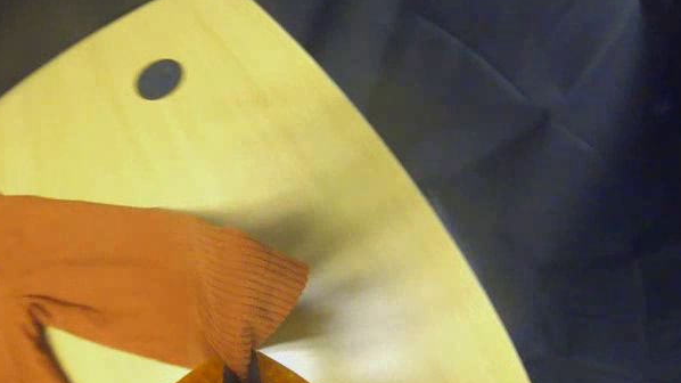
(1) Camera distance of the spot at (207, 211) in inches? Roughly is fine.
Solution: 11 inches
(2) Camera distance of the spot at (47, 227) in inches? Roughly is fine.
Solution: 11 inches
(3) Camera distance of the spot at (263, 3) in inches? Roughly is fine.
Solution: 19 inches
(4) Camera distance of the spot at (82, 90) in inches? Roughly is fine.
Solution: 13 inches
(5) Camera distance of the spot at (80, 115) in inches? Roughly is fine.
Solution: 12 inches
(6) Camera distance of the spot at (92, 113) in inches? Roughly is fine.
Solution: 12 inches
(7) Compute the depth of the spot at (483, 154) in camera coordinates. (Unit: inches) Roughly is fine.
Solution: 26 inches
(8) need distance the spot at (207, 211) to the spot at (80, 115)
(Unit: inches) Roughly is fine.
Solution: 8 inches
